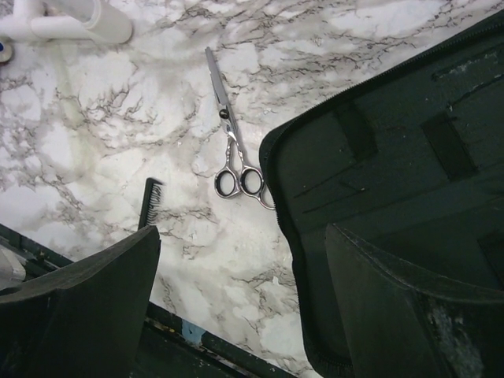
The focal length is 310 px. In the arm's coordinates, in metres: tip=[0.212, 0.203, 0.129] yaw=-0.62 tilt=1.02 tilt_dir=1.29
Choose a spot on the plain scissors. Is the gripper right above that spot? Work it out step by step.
Plain scissors: at (228, 121)
Where the gripper would land: (312, 222)
Gap right in the picture ≈ -0.076 m
Gap up in the picture ≈ 0.092 m
Picture right, in the arm's axes = (cos(yaw), sin(yaw)) = (cos(-0.62), sin(-0.62)) = (0.814, -0.581)
Picture up, in the arm's axes = (-sin(yaw), cos(yaw)) = (0.581, 0.814)
Move = gap right × picture right + gap up × picture up = -0.076 × (0.814, -0.581) + 0.092 × (0.581, 0.814) = (-0.008, 0.119) m
New position = tip + move = (0.212, 0.203) + (-0.008, 0.119) = (0.204, 0.322) m
Length of the move = √((-0.008)² + 0.119²) = 0.119 m
Lined up (within 0.02 m)? 0.119 ≥ 0.02, so no
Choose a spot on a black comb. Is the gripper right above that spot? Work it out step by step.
Black comb: at (153, 193)
Where the gripper would land: (312, 222)
Gap right in the picture ≈ -0.177 m
Gap up in the picture ≈ 0.030 m
Picture right, in the arm's axes = (cos(yaw), sin(yaw)) = (cos(-0.62), sin(-0.62)) = (0.814, -0.581)
Picture up, in the arm's axes = (-sin(yaw), cos(yaw)) = (0.581, 0.814)
Move = gap right × picture right + gap up × picture up = -0.177 × (0.814, -0.581) + 0.030 × (0.581, 0.814) = (-0.127, 0.127) m
New position = tip + move = (0.212, 0.203) + (-0.127, 0.127) = (0.085, 0.330) m
Length of the move = √((-0.127)² + 0.127²) = 0.180 m
Lined up (within 0.02 m)? 0.180 ≥ 0.02, so no
